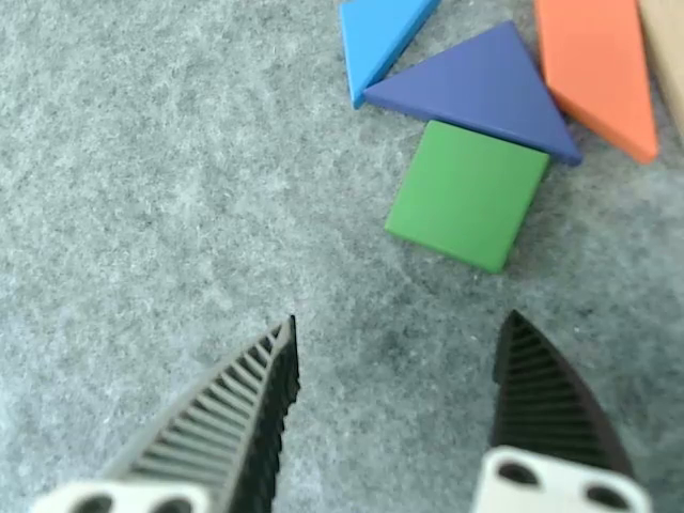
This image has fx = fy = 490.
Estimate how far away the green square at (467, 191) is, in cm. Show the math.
Real span ≈ 3.1 cm
Edge pixels: (442, 251), (490, 137)
Apparent span = √((490 − 442)² + (251 − 137)²) = 124 px
Depth = focal length × real span ÷ apparent span = 490 × 3.1 ÷ 124 = 12.2 cm
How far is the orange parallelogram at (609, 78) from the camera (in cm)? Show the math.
Real span ≈ 2.3 cm
Edge pixels: (549, 87), (647, 73)
Apparent span = √((647 − 549)² + (87 − 73)²) = 99 px
Depth = focal length × real span ÷ apparent span = 490 × 2.3 ÷ 99 = 11.4 cm
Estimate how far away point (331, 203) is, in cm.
14.6
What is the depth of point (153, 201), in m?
0.160
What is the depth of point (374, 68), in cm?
14.0
